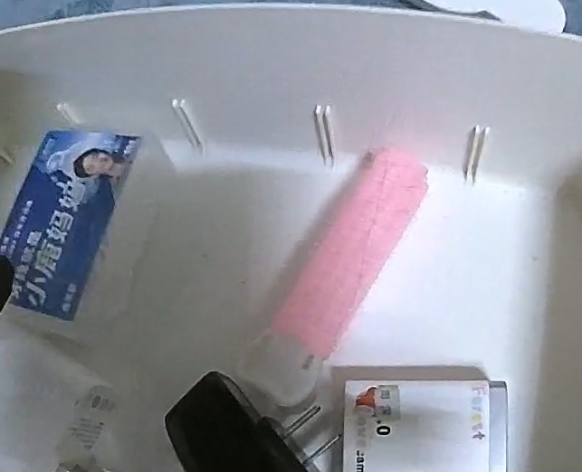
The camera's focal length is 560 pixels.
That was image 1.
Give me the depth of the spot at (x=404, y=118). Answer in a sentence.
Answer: Measured from the camera, the spot at (x=404, y=118) is 19.4 cm away.
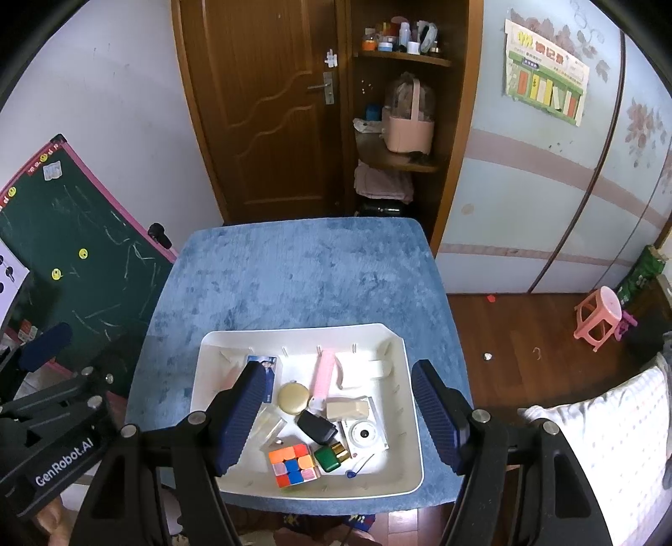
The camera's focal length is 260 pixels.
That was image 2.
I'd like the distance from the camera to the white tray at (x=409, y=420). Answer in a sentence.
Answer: From the look of it, the white tray at (x=409, y=420) is 30.2 cm from the camera.
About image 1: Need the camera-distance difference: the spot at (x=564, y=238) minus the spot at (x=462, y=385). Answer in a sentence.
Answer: Relative to the spot at (x=462, y=385), the spot at (x=564, y=238) is further back by 3.2 cm.
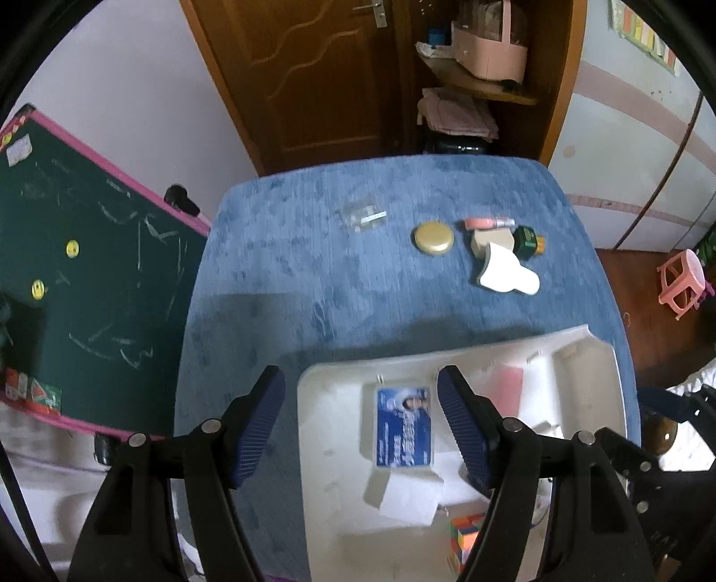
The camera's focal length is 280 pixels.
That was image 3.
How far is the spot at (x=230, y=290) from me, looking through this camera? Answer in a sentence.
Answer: In camera coordinates, the spot at (x=230, y=290) has a depth of 36.2 cm.
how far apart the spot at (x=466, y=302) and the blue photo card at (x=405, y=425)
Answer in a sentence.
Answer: As the crow flies, the spot at (x=466, y=302) to the blue photo card at (x=405, y=425) is 15.9 cm.
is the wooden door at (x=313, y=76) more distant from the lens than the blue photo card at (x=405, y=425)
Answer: Yes
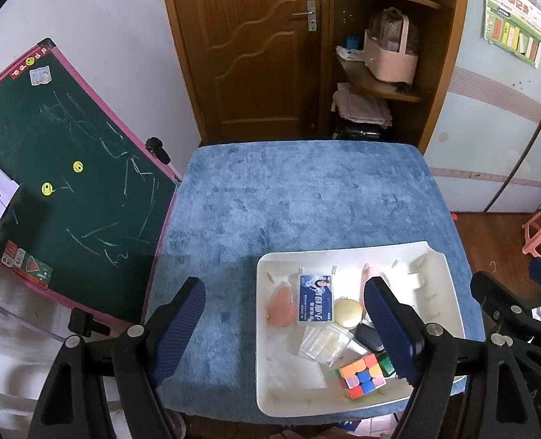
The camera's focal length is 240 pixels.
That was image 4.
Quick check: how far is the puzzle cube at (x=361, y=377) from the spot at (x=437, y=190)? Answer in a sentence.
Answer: The puzzle cube at (x=361, y=377) and the spot at (x=437, y=190) sit about 46.1 cm from each other.
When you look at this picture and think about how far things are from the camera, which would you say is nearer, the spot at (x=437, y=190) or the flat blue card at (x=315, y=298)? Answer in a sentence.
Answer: Measured from the camera, the closer of the spot at (x=437, y=190) and the flat blue card at (x=315, y=298) is the flat blue card at (x=315, y=298).
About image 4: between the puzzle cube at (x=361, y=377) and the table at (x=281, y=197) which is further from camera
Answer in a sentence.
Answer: In terms of distance to the camera, between the puzzle cube at (x=361, y=377) and the table at (x=281, y=197) the larger belongs to the table.
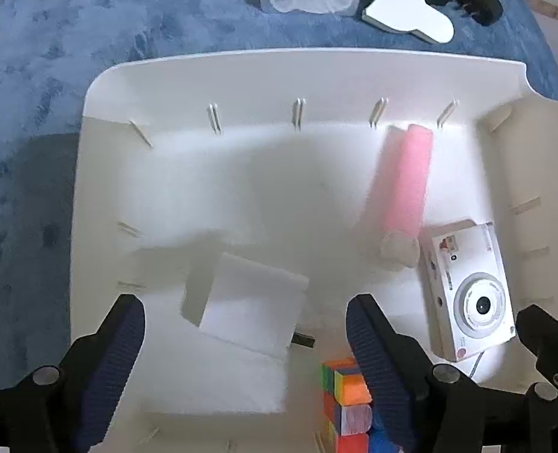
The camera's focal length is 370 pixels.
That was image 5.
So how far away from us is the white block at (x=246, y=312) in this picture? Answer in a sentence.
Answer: In camera coordinates, the white block at (x=246, y=312) has a depth of 20.3 cm.
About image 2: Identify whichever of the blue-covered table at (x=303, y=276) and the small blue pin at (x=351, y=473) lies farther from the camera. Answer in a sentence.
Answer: Seen from the camera, of the blue-covered table at (x=303, y=276) and the small blue pin at (x=351, y=473) the further one is the blue-covered table.
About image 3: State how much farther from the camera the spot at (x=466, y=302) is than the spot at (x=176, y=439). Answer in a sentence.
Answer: Relative to the spot at (x=176, y=439), the spot at (x=466, y=302) is further back by 24.2 cm.
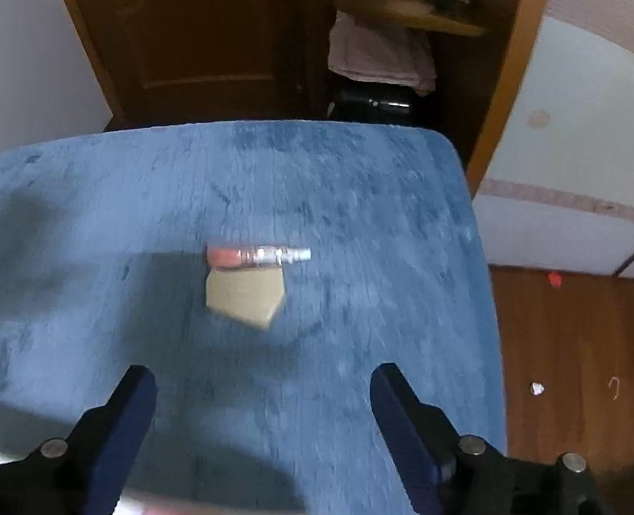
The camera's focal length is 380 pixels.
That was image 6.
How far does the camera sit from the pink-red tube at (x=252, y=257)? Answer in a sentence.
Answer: In camera coordinates, the pink-red tube at (x=252, y=257) has a depth of 26.9 cm.
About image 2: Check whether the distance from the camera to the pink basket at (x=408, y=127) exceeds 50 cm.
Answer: Yes
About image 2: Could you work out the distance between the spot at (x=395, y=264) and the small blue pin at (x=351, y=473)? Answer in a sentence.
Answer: The spot at (x=395, y=264) and the small blue pin at (x=351, y=473) sit about 40.7 cm from each other.
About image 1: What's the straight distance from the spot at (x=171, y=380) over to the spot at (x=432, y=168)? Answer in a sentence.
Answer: In the real scene, the spot at (x=171, y=380) and the spot at (x=432, y=168) are separated by 13.0 cm, point to point.
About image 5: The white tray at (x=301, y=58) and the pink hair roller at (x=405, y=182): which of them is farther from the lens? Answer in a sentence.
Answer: Comparing the pink hair roller at (x=405, y=182) and the white tray at (x=301, y=58), the more distant object is the pink hair roller.
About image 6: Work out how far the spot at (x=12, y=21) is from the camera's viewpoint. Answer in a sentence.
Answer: Seen from the camera, the spot at (x=12, y=21) lies at a depth of 64.8 cm.
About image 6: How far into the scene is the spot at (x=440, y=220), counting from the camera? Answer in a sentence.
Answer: The depth of the spot at (x=440, y=220) is 32.6 cm.
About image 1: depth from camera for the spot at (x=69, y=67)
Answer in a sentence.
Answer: The spot at (x=69, y=67) sits 19.8 cm from the camera.
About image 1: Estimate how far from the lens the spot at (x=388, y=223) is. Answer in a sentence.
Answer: From the lens, the spot at (x=388, y=223) is about 19.8 cm away.
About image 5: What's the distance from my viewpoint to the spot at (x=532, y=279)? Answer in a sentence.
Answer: The depth of the spot at (x=532, y=279) is 22.8 cm.
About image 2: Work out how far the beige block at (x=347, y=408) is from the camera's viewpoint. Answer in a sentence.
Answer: The beige block at (x=347, y=408) sits 32.4 cm from the camera.
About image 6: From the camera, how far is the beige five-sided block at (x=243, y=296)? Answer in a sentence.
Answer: The beige five-sided block at (x=243, y=296) is at a depth of 26.4 cm.
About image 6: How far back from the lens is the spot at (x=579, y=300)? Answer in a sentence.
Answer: Along the camera's viewing axis, the spot at (x=579, y=300) is 99.3 cm out.
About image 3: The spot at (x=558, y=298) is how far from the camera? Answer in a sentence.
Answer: The range from the camera to the spot at (x=558, y=298) is 29.0 cm.
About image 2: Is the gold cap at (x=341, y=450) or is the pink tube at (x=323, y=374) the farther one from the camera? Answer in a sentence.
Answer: Between the gold cap at (x=341, y=450) and the pink tube at (x=323, y=374), the object deeper in the scene is the pink tube.
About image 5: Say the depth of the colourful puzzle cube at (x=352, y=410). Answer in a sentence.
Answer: The colourful puzzle cube at (x=352, y=410) is at a depth of 17.2 cm.
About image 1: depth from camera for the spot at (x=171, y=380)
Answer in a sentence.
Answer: The camera's distance to the spot at (x=171, y=380) comes out to 20.2 cm.
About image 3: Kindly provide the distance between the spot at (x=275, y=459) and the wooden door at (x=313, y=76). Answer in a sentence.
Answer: In the real scene, the spot at (x=275, y=459) and the wooden door at (x=313, y=76) are separated by 129.7 cm, point to point.
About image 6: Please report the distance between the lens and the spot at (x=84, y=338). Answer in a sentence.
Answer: The spot at (x=84, y=338) appears at a camera distance of 26.3 cm.
